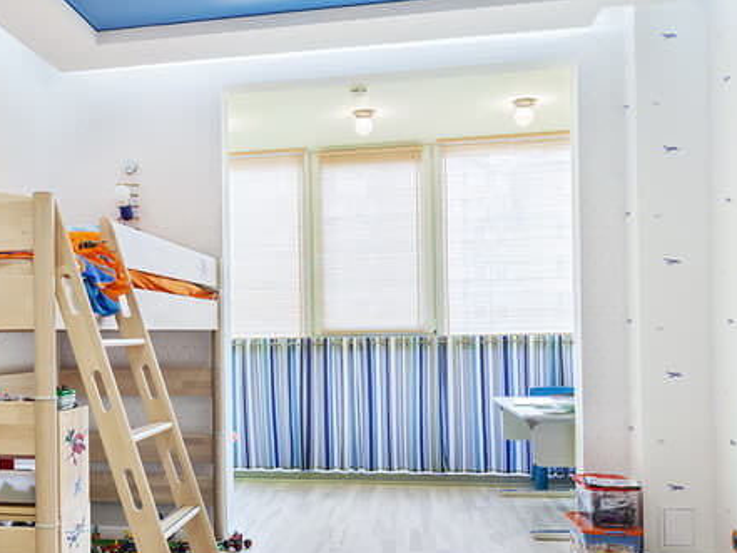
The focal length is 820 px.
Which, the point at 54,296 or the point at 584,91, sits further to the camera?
the point at 584,91

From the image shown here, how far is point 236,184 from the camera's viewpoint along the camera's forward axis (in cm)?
617

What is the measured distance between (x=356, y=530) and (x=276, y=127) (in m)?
2.75

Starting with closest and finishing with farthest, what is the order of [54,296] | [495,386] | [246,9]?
[54,296]
[246,9]
[495,386]

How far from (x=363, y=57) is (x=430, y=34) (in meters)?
0.56

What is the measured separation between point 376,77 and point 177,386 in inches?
77.7

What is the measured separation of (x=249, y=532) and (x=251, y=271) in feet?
7.44

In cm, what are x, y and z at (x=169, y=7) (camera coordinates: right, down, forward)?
(-91, -122, 361)

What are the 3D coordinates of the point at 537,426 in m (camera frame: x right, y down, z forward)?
(0.88, 0.81, 4.61)

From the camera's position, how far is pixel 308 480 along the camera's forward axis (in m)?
5.98

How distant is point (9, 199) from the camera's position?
2136mm

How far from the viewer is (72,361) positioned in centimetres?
417

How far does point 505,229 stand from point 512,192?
0.87 ft

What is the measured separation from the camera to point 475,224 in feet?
19.9

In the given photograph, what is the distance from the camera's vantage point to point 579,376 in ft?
14.0

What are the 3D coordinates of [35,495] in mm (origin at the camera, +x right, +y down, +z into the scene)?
(-922, 608, 2134)

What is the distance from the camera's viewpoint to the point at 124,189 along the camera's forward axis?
14.4ft

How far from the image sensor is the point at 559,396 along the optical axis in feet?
17.8

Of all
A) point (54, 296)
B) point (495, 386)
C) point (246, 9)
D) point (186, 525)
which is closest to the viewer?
point (54, 296)

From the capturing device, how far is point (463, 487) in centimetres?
586

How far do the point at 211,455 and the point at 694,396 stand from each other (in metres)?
2.35

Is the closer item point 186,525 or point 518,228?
point 186,525

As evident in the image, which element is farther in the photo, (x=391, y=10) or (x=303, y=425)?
(x=303, y=425)
